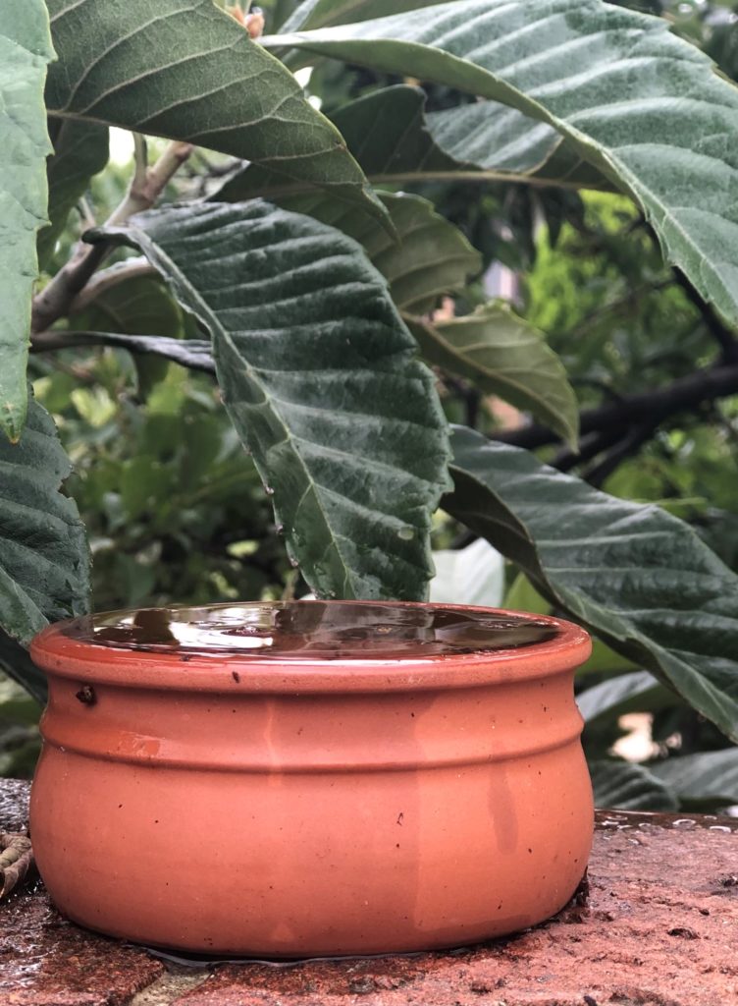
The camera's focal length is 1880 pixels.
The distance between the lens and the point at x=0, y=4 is 44 cm.
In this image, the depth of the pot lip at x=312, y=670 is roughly 43 cm.
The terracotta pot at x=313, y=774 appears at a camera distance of 43 cm.
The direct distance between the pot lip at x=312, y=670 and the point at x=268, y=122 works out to 18 cm.
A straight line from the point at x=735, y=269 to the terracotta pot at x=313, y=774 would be 18 cm long.
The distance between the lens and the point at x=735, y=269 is 50 cm.
